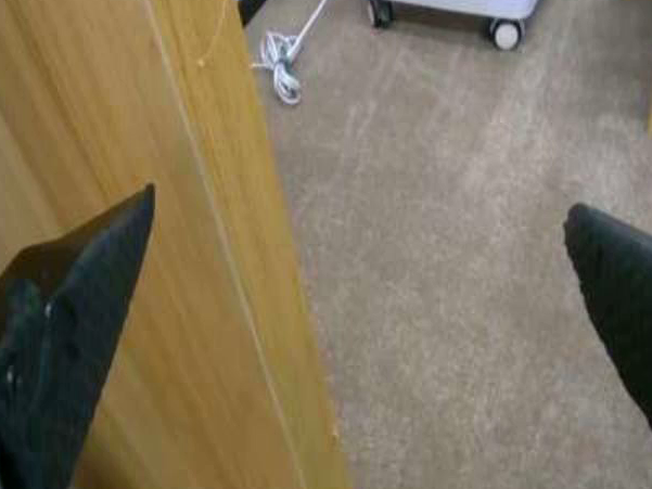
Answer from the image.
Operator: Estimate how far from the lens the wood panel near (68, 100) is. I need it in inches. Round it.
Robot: 6 in.
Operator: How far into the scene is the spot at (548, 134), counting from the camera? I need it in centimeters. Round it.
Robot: 78 cm.
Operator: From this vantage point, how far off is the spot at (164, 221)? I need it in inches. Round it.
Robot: 6 in.
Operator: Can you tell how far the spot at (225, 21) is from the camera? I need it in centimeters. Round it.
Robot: 12 cm.
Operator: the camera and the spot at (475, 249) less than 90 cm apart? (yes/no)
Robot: Yes.
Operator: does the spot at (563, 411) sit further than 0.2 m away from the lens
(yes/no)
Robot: Yes.
